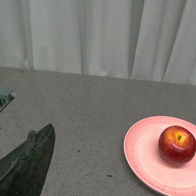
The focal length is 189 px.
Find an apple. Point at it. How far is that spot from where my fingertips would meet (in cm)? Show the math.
Where the fingertips would meet: pixel (133, 130), depth ≈ 10.2 cm
Apple: pixel (176, 144), depth ≈ 38.4 cm
Forward = object depth − fingertip depth = 38.4 − 10.2 = 28.2 cm
Right of the fingertips ≈ 11.8 cm
Down from the fingertips ≈ 8.0 cm
Total distance = √(forward² + right² + down²) = √(28.2² + 11.8² + 8.0²) = 31.6 cm
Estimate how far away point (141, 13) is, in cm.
63.3
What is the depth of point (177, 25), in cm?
63.4
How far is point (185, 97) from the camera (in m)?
0.66
